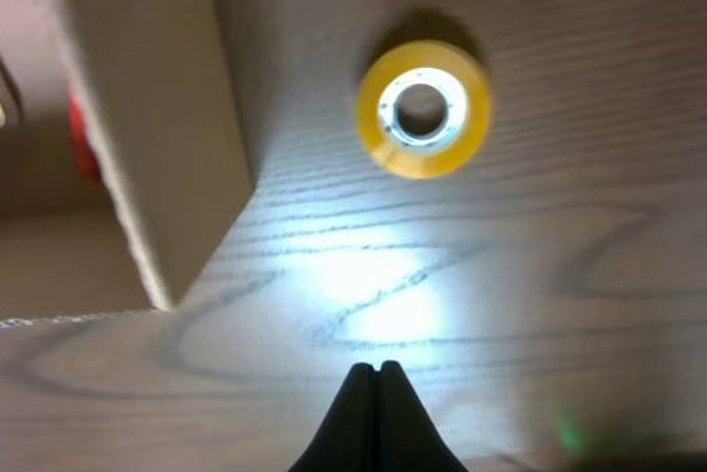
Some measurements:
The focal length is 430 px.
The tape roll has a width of 5.6 cm.
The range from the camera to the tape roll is 18.8 cm.
